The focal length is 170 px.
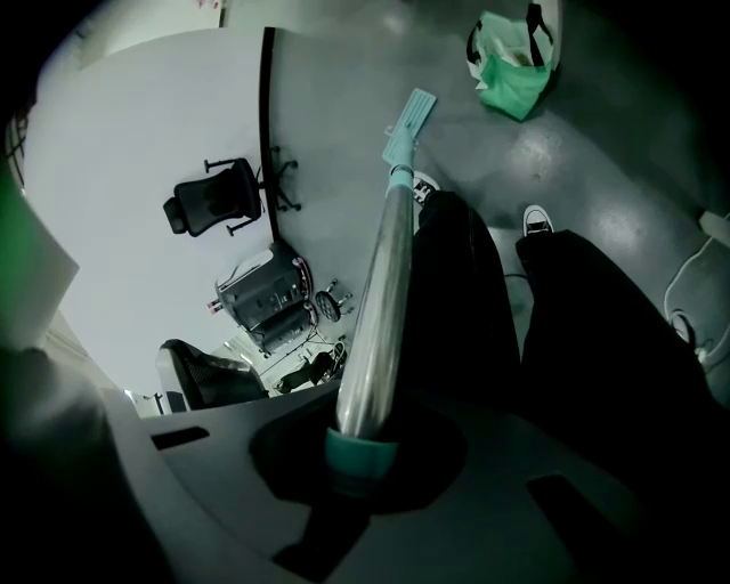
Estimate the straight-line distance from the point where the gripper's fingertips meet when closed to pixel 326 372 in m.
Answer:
2.42

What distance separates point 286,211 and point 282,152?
2.008 ft

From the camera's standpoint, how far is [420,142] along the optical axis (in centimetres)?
54.3

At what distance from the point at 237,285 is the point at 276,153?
1.42 meters

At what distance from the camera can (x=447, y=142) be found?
0.48m

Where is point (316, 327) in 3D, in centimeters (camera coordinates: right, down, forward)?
(-84.7, 58.9, 292.7)

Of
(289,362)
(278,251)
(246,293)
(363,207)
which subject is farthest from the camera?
(289,362)

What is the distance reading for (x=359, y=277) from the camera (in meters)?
1.34

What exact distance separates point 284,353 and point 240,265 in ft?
5.16

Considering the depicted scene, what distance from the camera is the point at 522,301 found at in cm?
55.2

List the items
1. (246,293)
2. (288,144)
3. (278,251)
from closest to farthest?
(288,144), (246,293), (278,251)

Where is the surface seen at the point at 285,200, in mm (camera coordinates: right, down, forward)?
(-723, -862, 1382)

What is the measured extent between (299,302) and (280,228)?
112.0 centimetres

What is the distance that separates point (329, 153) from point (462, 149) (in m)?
0.81

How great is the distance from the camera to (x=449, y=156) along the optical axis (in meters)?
0.51

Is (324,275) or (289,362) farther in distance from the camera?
(289,362)

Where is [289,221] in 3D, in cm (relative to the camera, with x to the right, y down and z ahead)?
(-84.9, -81.4, 176.0)

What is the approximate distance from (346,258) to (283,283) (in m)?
0.96

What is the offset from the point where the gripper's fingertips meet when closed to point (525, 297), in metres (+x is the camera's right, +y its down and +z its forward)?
(0.643, -0.042, 0.433)

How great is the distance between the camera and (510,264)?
542mm

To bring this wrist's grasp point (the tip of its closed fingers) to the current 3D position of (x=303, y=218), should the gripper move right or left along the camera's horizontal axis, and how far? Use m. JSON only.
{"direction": "left", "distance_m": 0.565}

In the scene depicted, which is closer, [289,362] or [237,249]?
[237,249]

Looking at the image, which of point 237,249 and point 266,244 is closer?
point 237,249

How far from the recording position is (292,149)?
1.10 metres

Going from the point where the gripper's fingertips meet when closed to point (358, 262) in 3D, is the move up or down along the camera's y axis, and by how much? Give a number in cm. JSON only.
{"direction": "up", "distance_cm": 28.5}

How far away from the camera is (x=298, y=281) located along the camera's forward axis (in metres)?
1.99

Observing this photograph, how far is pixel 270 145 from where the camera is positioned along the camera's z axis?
1.25m
